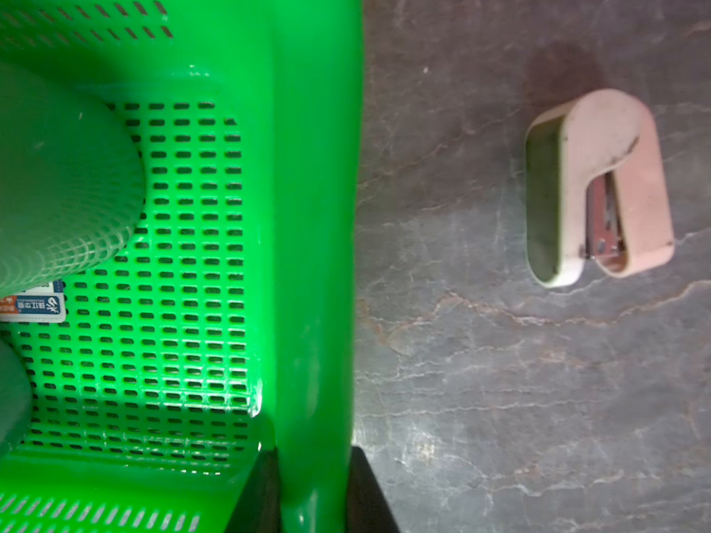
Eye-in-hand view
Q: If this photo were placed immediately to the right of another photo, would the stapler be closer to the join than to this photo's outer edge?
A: no
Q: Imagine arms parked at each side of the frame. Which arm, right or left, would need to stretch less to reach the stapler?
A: right
